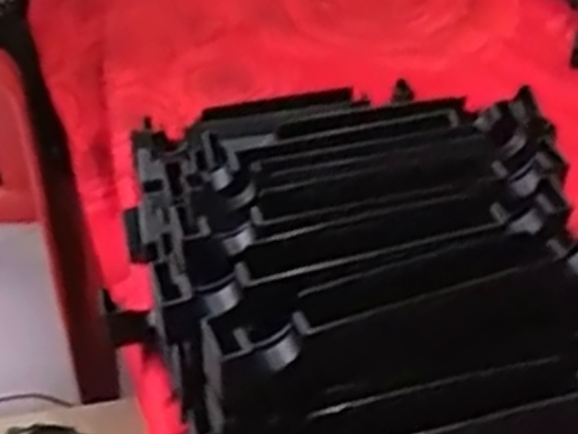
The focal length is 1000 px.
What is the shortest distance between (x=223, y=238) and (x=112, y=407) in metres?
0.54

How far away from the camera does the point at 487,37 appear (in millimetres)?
963

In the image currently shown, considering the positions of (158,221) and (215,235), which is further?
(158,221)

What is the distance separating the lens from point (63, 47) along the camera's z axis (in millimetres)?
985

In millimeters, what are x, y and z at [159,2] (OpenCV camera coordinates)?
(-126, -210, 987)

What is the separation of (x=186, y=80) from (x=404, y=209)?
0.43 metres

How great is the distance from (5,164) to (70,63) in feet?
0.39

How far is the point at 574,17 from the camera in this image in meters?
0.97

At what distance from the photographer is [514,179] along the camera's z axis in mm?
501

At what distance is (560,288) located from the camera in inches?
17.65

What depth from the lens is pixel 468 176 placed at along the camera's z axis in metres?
0.49

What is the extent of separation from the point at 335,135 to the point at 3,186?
1.910 ft

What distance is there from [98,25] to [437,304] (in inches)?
25.92

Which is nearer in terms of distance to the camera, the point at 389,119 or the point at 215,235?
the point at 215,235

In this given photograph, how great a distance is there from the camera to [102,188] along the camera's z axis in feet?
2.89

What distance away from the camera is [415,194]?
1.574 feet

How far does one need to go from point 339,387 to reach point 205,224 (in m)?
0.10

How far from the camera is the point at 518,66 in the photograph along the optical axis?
0.91 m

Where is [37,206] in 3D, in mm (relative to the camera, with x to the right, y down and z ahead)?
(-264, -11, 1085)

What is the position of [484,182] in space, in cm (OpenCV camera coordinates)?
(9.8, -1.7, 49.5)
